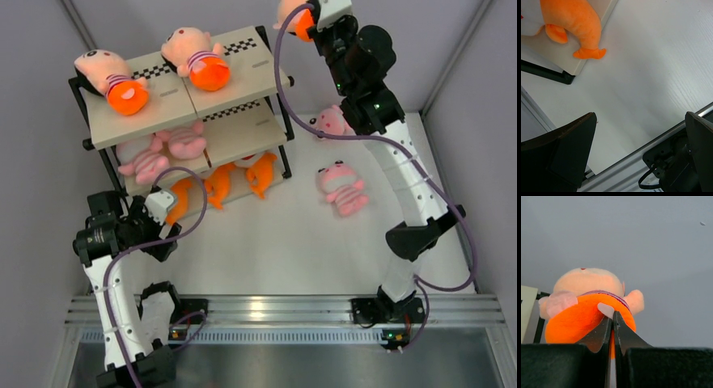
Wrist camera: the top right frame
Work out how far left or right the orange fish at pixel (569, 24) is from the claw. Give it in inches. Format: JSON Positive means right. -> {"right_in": -4.5}
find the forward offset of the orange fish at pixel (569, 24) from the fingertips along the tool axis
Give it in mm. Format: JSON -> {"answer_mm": 164}
